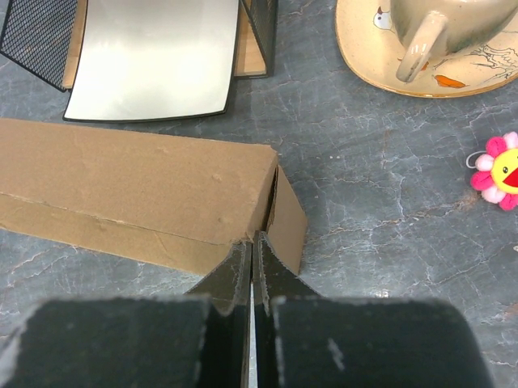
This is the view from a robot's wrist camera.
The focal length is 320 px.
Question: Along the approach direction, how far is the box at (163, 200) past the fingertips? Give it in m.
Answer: 0.022

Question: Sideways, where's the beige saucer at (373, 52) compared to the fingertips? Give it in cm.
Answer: right by 12.5

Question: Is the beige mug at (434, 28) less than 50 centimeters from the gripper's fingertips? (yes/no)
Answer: Yes.

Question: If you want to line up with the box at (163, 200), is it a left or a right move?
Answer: left

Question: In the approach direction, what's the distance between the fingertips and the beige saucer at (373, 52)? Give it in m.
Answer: 0.246

